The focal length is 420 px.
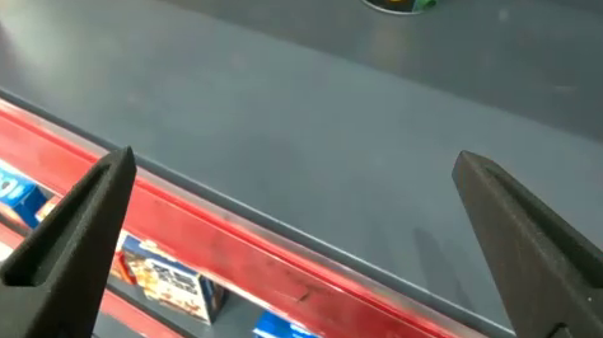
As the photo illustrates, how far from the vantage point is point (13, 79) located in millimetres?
276

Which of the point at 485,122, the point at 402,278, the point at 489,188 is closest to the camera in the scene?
the point at 489,188

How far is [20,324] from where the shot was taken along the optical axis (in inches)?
2.53

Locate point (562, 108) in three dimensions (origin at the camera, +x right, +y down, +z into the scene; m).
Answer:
(0.193, -0.045, 0.325)

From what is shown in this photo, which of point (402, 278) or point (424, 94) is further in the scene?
point (424, 94)

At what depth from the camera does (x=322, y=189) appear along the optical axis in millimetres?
259

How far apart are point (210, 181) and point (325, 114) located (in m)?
0.094

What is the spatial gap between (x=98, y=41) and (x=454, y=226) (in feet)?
0.924

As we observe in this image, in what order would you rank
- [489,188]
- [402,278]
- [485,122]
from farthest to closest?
1. [485,122]
2. [402,278]
3. [489,188]

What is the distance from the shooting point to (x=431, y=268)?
0.238 m

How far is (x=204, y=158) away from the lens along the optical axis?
26.0 centimetres

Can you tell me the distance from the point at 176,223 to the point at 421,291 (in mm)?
150

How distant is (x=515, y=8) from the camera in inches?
15.30

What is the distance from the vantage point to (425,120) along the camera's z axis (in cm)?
30.2

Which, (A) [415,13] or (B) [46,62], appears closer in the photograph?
(B) [46,62]

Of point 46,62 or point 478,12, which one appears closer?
point 46,62

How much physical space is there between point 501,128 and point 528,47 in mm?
101

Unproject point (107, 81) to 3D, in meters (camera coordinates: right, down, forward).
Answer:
(-0.136, -0.061, 0.284)

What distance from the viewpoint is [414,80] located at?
323 mm

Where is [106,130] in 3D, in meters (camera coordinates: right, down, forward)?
(-0.126, -0.025, 0.261)

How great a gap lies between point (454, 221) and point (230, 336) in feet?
1.216

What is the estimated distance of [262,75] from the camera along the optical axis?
30.6cm

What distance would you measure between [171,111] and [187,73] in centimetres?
3.7
